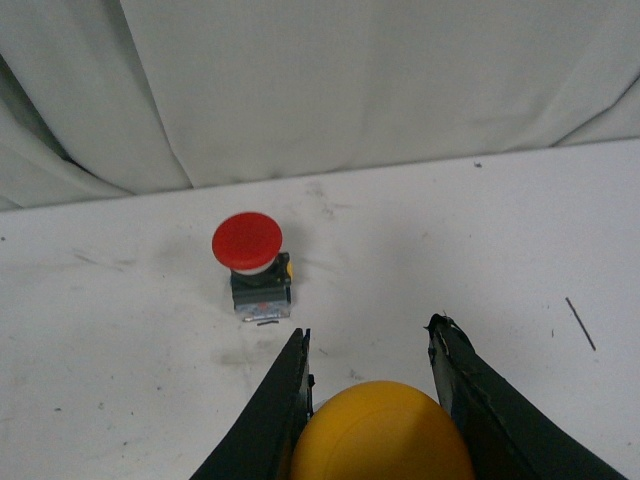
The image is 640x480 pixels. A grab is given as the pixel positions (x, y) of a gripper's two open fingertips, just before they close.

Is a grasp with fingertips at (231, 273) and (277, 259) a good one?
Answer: No

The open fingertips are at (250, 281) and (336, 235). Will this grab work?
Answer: No

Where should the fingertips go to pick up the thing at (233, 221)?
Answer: [[205, 280], [302, 252]]

